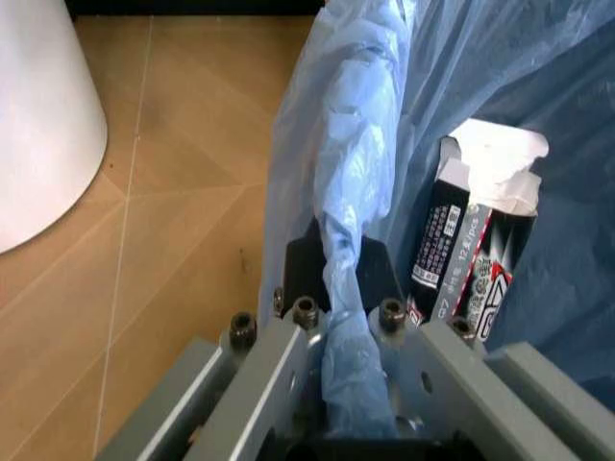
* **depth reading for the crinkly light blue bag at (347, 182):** 9.8 cm
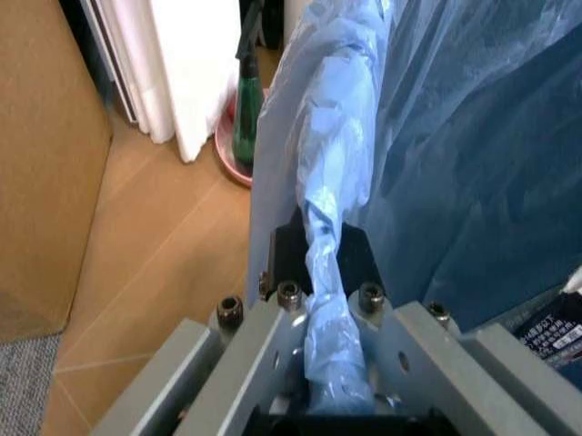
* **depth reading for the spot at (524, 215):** 19.3 cm
